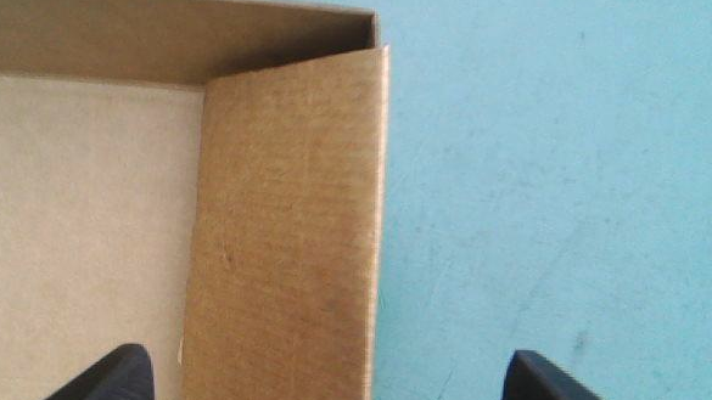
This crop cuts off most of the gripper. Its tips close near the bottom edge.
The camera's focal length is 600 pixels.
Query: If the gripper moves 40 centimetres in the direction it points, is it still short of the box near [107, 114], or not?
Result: Nope.
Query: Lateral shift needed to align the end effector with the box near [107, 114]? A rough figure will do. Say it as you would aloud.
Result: Left by ten centimetres.
